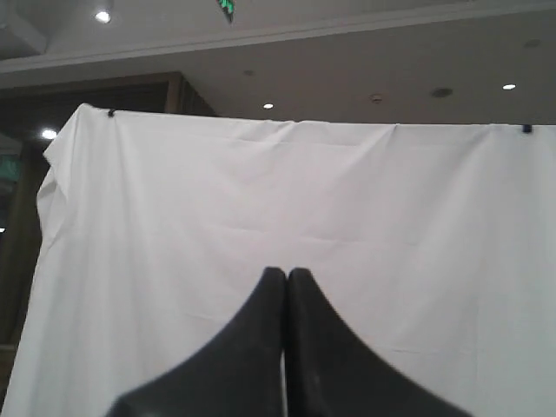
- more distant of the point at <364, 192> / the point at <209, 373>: the point at <364, 192>
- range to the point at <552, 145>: 1101 mm
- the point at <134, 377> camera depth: 1136 mm
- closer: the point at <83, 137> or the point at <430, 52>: the point at <83, 137>
